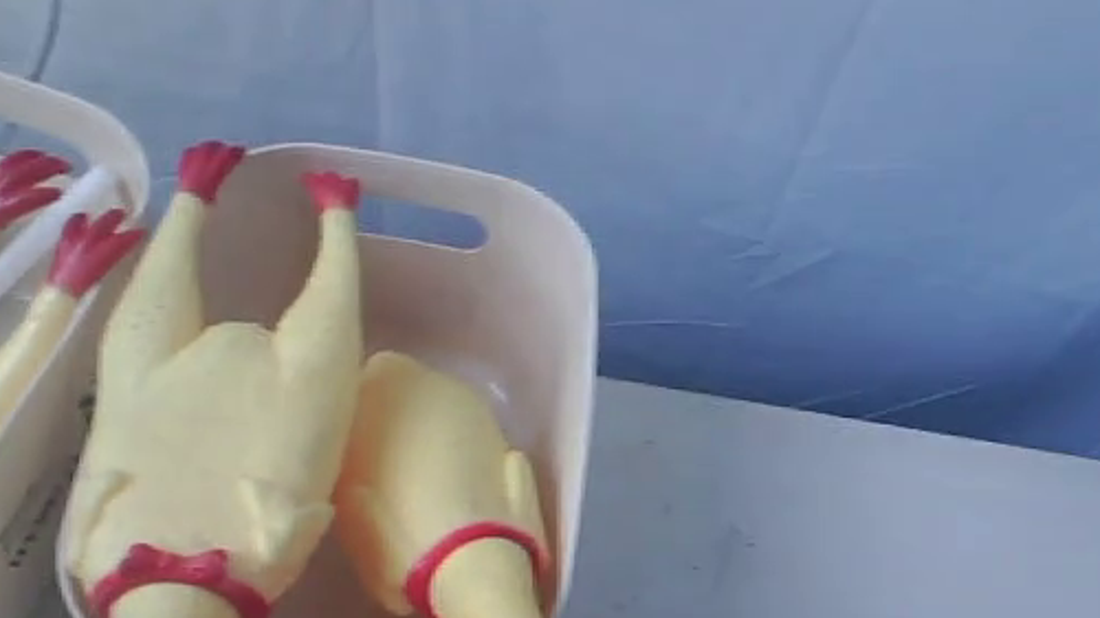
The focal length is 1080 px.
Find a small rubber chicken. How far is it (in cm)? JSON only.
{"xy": [223, 421], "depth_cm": 37.5}
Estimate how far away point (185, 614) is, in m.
0.336
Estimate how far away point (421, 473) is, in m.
0.412
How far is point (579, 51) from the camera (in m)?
0.587
